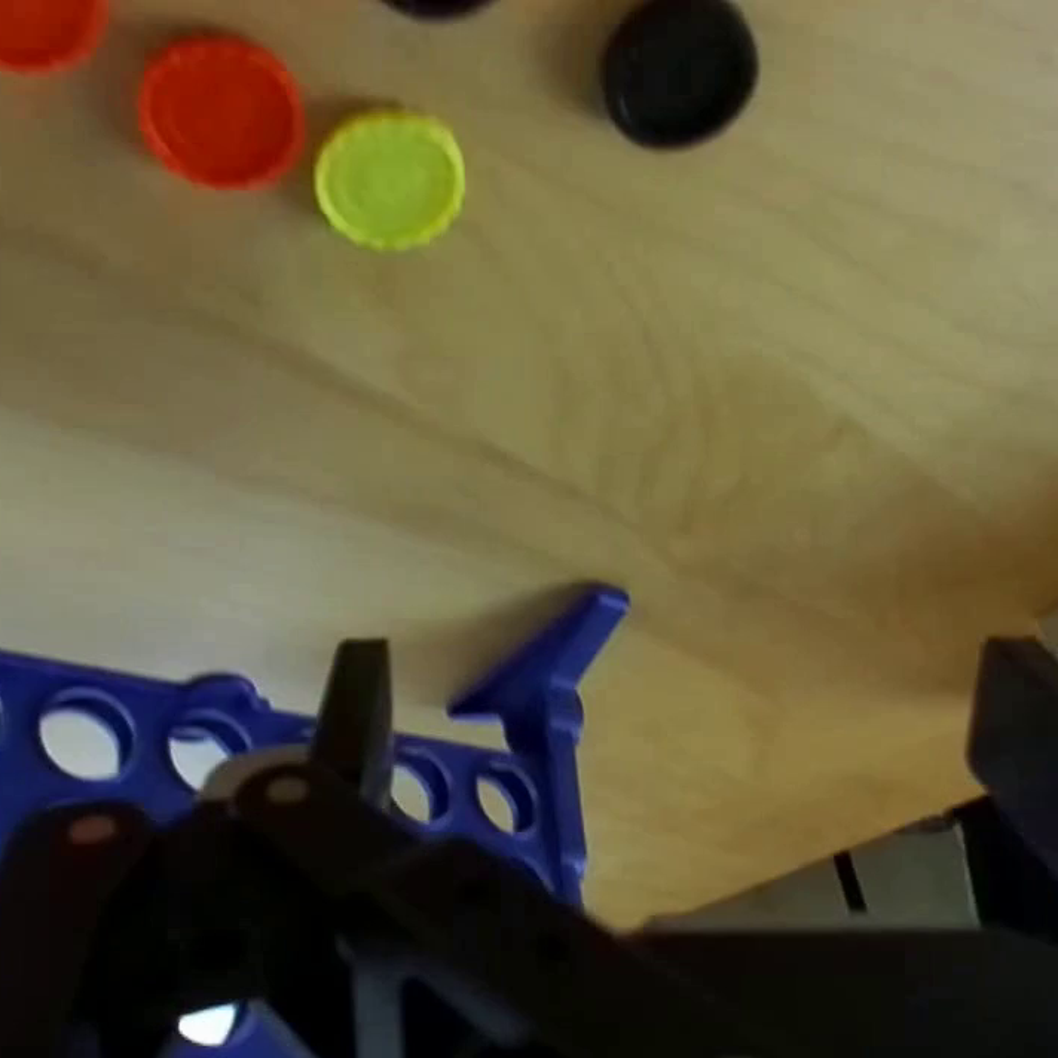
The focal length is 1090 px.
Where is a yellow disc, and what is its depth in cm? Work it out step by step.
Pixel: (388, 180)
Opposite edges: (315, 180), (464, 180)
Span in the image = 464 − 315 = 149 px
Real span ≈ 3.2 cm
Distance from the camera = focal length × real span ÷ span in the image = 1090 × 3.2 ÷ 149 = 23.4 cm
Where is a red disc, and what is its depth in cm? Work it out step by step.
Pixel: (222, 113)
Opposite edges: (140, 113), (302, 113)
Span in the image = 302 − 140 = 162 px
Real span ≈ 3.1 cm
Distance from the camera = focal length × real span ÷ span in the image = 1090 × 3.1 ÷ 162 = 20.9 cm
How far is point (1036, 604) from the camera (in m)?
0.438
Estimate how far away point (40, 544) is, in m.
0.329
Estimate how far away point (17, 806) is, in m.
0.279
